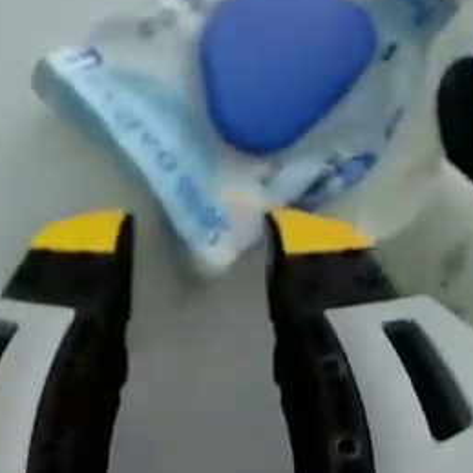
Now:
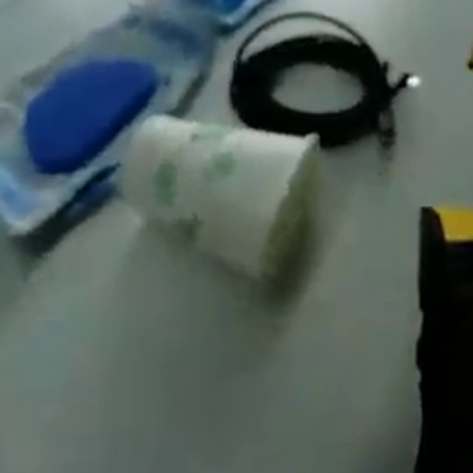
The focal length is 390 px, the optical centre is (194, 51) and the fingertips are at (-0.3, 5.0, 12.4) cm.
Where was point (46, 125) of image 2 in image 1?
[240, 64]
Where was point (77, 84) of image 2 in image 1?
[286, 5]
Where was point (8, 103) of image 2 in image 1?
out of view
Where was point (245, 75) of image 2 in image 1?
[461, 91]
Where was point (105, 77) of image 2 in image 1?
[322, 11]
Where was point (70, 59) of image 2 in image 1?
out of view
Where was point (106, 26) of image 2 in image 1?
out of view
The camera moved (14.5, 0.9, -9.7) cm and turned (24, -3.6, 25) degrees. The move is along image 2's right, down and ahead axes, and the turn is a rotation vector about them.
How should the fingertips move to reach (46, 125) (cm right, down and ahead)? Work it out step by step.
In image 1: (240, 64)
Lens distortion: significant, but it mostly cancels in the depth
Corrected for the turn = (240, 64) rotated by (-24, 3.6, -25) degrees = (310, 206)
Disparity in x = 310 - 46 = 264 px
Pixels from centre = 310 - 194 = 116 px
Depth = (focal length × move right - pixels from centre × move ahead) / disparity = (390 × 14.5 - 116 × (-9.7)) / 264 = (5655 - (-1125.2)) / 264 = 6780.2 / 264 = 25.7 cm
Right of the camera ≈ -10.4 cm
Down from the camera ≈ 5.1 cm
Offset = (right, down, depth) - fingertips = (-10.4, 5.1, 25.7) - (-0.3, 5.0, 12.4) = (-10.1, 0.1, 13.3) cm
Is that point where the fingertips would close? no
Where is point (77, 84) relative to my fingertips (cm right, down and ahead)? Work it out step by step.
In image 1: (286, 5)
Lens distortion: small
Corrected for the turn = (286, 5) rotated by (-24, 3.6, -25) degrees = (321, 125)
Disparity in x = 321 - 77 = 244 px
Pixels from centre = 321 - 194 = 127 px
Depth = (focal length × move right - pixels from centre × move ahead) / disparity = (390 × 14.5 - 127 × (-9.7)) / 244 = (5655 - (-1231.9)) / 244 = 6886.9 / 244 = 28.2 cm
Right of the camera ≈ -8.8 cm
Down from the camera ≈ 2.5 cm
Offset = (right, down, depth) - fingertips = (-8.8, 2.5, 28.2) - (-0.3, 5.0, 12.4) = (-8.5, -2.5, 15.8) cm
Is that point where the fingertips would close? no
